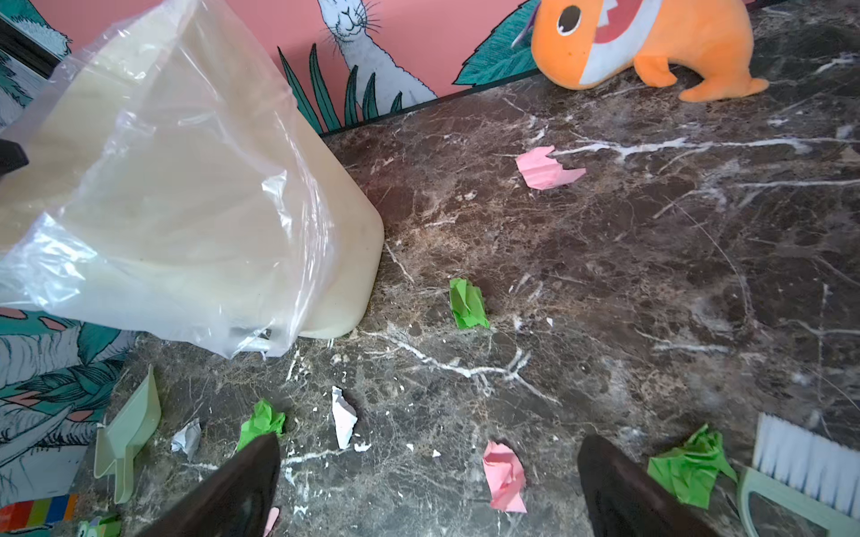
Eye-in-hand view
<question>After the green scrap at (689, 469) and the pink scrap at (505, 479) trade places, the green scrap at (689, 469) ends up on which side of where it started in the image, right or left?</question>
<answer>Left.</answer>
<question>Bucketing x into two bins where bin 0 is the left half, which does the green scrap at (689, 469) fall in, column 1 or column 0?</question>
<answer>Column 1.</answer>
